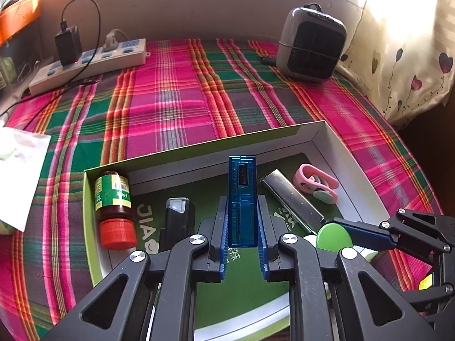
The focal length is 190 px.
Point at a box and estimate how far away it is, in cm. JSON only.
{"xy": [192, 172], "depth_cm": 16.9}
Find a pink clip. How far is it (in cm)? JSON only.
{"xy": [302, 181], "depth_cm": 17.3}
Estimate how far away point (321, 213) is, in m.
0.171
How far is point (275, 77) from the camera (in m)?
0.323
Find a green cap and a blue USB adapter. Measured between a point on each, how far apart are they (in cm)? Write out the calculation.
Green cap: at (334, 237), depth: about 11.2 cm
Blue USB adapter: at (243, 199), depth: about 10.5 cm
Difference across the image: about 7.0 cm
Depth difference = 11.2 - 10.5 = 0.7 cm
Straight-line distance = sqrt(difference across the image^2 + depth difference^2) = sqrt(7.0^2 + 0.7^2) = 7.0 cm
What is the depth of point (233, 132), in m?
0.218
